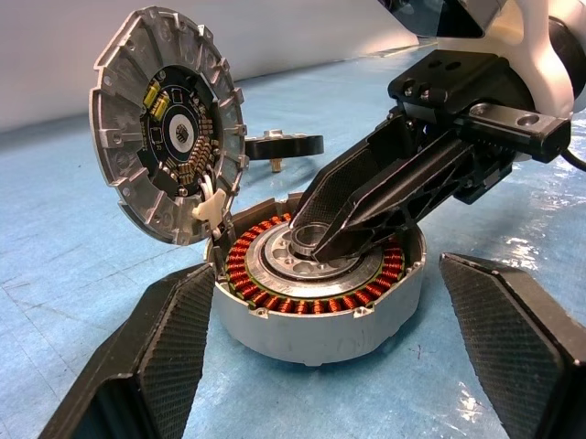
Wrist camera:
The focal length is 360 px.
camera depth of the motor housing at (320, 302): 12.7 cm
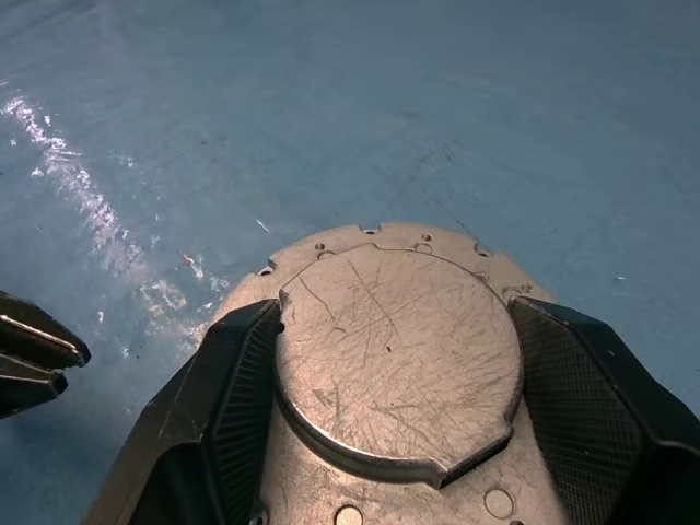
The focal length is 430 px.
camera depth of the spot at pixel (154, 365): 14.7 cm
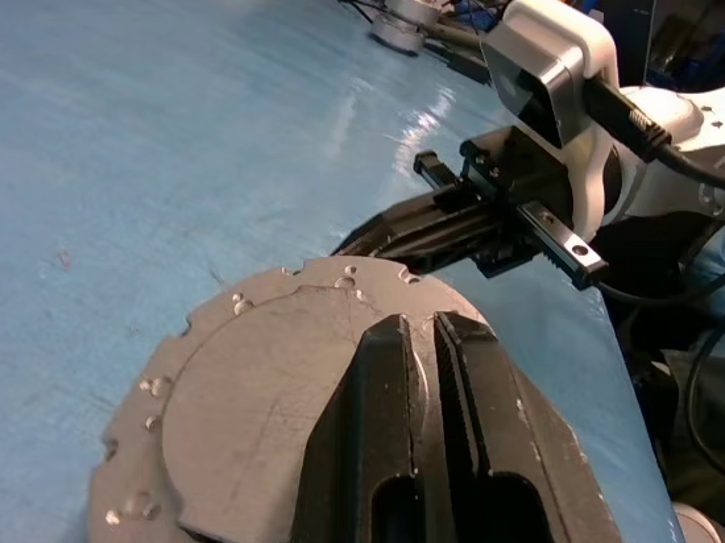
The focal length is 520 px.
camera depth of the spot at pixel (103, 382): 17.7 cm
